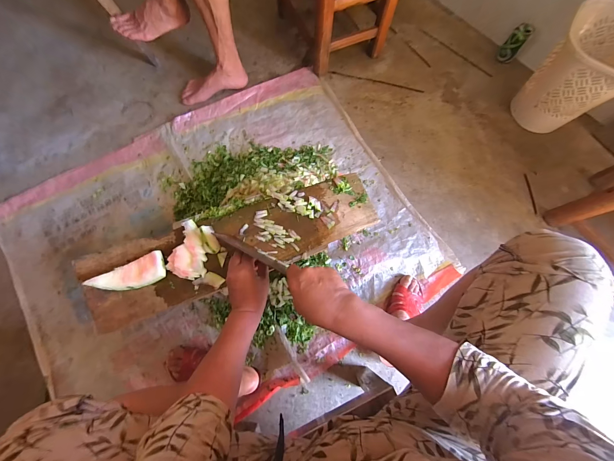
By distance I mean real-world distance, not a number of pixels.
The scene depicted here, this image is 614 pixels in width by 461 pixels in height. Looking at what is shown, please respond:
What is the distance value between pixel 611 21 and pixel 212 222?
48.98 inches

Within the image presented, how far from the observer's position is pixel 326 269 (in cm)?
40.3

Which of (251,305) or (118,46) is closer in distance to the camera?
(251,305)

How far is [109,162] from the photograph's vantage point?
0.846 m

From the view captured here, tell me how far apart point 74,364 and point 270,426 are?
20.59 inches

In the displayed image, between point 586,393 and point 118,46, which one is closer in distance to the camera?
point 586,393

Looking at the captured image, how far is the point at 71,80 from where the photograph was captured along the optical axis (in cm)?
94.2

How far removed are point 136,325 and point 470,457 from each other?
0.759m

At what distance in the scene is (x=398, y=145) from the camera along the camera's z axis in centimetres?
90.4

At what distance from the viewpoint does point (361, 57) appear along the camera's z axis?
1.024 m

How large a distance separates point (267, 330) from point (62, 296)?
57.3cm

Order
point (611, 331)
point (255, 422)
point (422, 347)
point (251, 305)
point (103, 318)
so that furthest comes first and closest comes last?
point (611, 331) → point (255, 422) → point (103, 318) → point (251, 305) → point (422, 347)

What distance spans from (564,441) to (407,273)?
552 millimetres

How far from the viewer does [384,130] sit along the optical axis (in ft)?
2.996

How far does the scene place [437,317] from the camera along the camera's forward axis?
49.7 centimetres

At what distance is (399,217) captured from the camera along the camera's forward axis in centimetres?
81.8

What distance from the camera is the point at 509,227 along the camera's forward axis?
830 millimetres

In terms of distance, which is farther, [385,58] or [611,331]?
[385,58]

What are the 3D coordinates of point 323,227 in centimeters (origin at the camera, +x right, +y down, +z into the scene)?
(3.6, -0.8, 58.2)

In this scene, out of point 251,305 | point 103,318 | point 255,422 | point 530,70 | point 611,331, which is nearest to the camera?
point 251,305

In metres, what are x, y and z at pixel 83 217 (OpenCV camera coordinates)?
(-0.674, -0.038, 0.795)

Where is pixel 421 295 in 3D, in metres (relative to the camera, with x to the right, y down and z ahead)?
(0.321, 0.181, 0.734)

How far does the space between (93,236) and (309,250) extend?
67.8 centimetres
